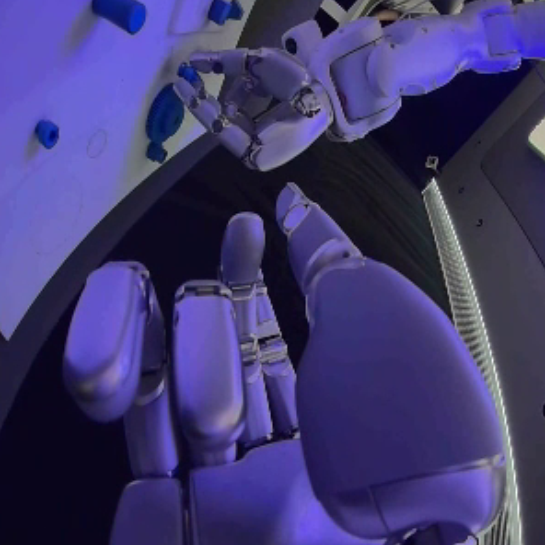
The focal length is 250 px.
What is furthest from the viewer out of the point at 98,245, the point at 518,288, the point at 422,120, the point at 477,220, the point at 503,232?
the point at 422,120

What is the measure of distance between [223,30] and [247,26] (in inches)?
3.87

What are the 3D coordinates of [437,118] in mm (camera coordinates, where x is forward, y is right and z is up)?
(2374, 1946, 1571)

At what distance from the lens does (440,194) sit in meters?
2.484

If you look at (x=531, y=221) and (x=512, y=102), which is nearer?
(x=531, y=221)

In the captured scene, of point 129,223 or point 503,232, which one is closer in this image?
point 129,223

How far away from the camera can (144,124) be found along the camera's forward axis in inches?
9.90

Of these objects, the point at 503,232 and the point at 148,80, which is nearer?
the point at 148,80

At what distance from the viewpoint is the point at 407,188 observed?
248.3cm

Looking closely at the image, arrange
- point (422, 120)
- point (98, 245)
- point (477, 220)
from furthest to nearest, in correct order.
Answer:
point (422, 120) > point (477, 220) > point (98, 245)

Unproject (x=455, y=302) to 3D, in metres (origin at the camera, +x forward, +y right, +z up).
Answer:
(1.750, 1.582, -0.197)

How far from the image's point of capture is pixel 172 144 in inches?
13.56

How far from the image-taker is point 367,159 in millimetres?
2107

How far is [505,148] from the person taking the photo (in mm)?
1714

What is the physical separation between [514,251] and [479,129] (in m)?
1.697

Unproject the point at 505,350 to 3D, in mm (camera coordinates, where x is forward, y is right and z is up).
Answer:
(1155, 1576, -418)

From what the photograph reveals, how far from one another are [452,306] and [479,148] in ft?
5.583

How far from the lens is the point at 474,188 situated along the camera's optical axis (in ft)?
6.537

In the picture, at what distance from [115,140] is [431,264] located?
7.753 feet

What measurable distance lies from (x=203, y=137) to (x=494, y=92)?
3570 millimetres

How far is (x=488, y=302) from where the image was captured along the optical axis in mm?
1426

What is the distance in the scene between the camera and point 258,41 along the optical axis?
41.1 centimetres

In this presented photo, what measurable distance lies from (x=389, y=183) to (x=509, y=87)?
6.925 feet
